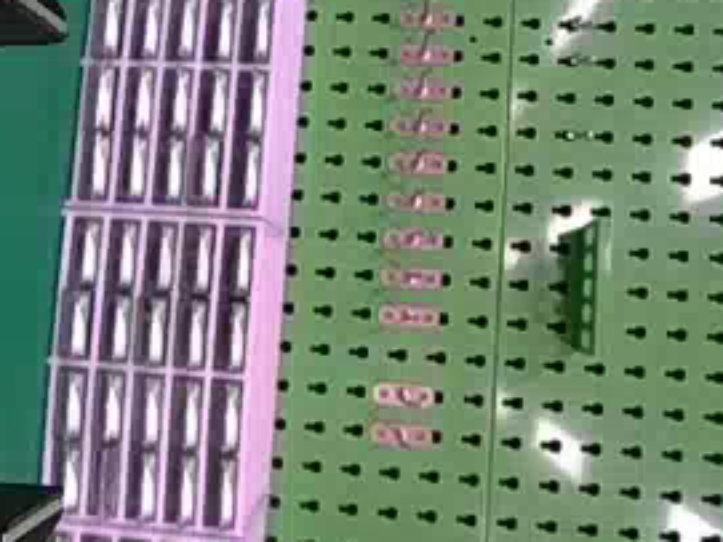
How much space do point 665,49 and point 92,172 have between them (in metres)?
0.724

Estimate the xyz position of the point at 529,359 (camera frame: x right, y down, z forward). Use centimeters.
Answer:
(21.1, 11.1, 73.1)

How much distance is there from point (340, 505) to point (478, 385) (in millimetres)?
232

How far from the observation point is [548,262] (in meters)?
0.739

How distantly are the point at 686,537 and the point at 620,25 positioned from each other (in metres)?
0.651

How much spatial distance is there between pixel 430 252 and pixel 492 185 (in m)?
0.118

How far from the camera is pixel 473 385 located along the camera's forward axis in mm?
732

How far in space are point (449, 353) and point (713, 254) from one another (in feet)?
1.164

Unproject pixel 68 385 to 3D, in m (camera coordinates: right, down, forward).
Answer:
(-0.309, 0.121, 0.599)

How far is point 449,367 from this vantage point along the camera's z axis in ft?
2.410

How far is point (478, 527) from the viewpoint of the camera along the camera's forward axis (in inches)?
28.27

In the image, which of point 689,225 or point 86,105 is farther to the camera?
point 689,225

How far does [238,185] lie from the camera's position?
61.2 cm

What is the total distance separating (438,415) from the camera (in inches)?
28.78

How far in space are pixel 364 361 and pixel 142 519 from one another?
0.308 meters

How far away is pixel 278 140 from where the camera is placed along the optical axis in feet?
2.186

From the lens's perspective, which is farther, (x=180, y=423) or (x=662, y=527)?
(x=662, y=527)

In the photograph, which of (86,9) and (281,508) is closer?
(86,9)

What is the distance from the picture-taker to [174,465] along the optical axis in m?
0.595

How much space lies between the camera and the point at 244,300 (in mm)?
600

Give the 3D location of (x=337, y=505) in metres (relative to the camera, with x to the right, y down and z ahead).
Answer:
(-0.031, 0.296, 0.727)
